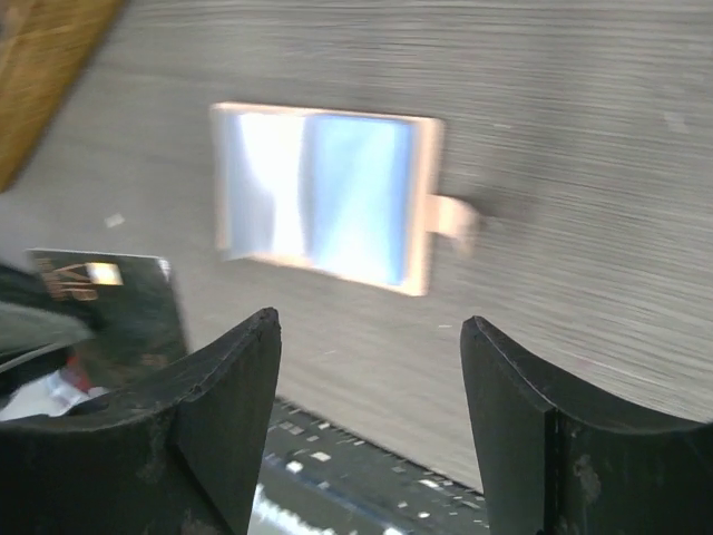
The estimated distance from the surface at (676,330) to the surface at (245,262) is 0.279 m.
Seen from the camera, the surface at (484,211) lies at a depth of 0.262 m.
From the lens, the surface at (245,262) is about 0.365 m away.
